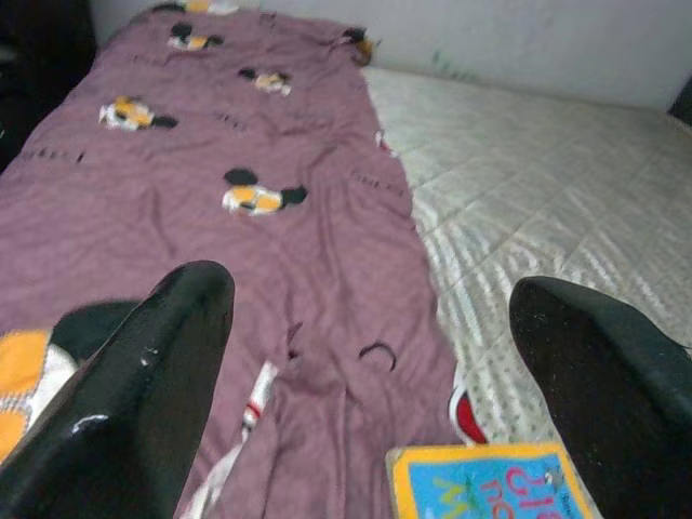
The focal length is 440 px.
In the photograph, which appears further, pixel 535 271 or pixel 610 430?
pixel 535 271

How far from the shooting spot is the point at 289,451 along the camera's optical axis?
0.35m

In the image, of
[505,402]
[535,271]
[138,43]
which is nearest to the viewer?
[505,402]

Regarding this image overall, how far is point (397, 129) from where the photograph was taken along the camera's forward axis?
1023 mm

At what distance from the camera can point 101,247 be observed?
21.83 inches

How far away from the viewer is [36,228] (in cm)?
56.2

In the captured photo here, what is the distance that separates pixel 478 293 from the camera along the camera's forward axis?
640 mm

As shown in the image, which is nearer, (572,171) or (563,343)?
(563,343)

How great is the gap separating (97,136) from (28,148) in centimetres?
10.3

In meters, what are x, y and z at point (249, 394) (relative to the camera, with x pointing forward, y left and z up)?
(0.423, 0.095, -0.131)

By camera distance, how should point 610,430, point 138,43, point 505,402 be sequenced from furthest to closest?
1. point 138,43
2. point 505,402
3. point 610,430

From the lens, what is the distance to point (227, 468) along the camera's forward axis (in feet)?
1.10

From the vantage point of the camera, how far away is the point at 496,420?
0.49 metres

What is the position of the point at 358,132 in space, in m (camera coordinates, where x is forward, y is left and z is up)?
(0.903, -0.021, 0.259)

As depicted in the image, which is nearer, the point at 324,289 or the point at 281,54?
the point at 324,289

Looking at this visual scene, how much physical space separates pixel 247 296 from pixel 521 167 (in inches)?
29.08

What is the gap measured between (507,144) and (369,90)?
389mm

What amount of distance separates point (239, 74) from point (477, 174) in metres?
0.58

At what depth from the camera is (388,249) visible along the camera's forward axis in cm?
63.5

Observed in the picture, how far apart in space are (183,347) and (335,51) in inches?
51.03

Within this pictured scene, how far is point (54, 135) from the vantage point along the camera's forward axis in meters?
0.73

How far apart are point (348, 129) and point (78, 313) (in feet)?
2.04

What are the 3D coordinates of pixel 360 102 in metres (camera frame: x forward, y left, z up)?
(1.055, -0.029, 0.376)
